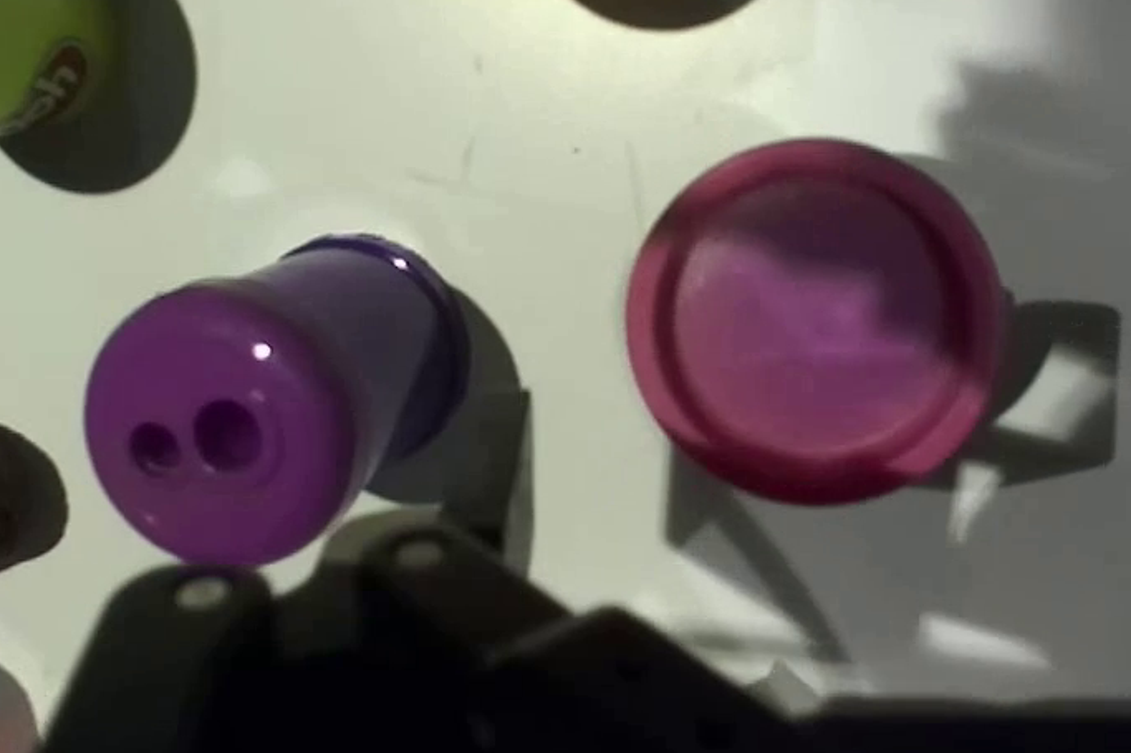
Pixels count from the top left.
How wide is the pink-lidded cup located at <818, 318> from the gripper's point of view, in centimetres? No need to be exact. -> Maybe 5 cm.
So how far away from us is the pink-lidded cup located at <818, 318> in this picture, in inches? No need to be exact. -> Somewhere near 7 in.
